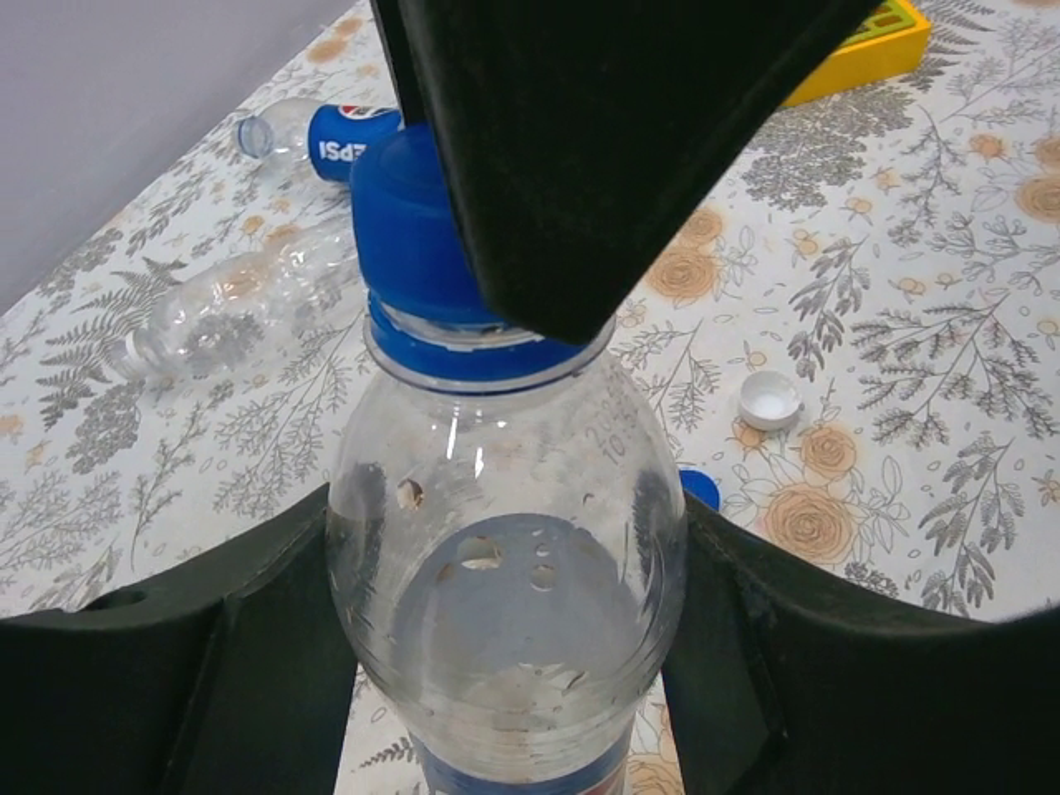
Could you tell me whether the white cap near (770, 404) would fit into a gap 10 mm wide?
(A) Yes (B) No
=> (B)
